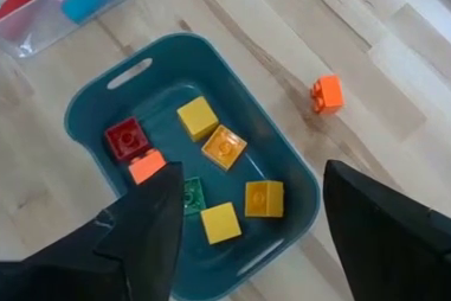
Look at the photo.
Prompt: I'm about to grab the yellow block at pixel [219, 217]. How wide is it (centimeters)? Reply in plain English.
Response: The real width of the yellow block at pixel [219, 217] is roughly 3.0 centimeters.

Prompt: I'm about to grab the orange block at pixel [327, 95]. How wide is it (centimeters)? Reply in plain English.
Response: The real width of the orange block at pixel [327, 95] is roughly 3.0 centimeters.

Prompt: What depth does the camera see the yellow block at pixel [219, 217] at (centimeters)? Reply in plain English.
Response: Measured from the camera, the yellow block at pixel [219, 217] is 34.7 centimeters away.

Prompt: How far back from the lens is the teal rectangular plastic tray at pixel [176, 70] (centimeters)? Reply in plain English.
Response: Along the camera's viewing axis, the teal rectangular plastic tray at pixel [176, 70] is 39.1 centimeters out.

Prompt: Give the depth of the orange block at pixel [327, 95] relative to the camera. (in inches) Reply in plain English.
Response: In this image, the depth of the orange block at pixel [327, 95] is roughly 15.1 inches.

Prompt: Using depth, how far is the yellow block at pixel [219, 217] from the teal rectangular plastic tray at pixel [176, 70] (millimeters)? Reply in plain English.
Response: The yellow block at pixel [219, 217] and the teal rectangular plastic tray at pixel [176, 70] are 150 millimeters apart.

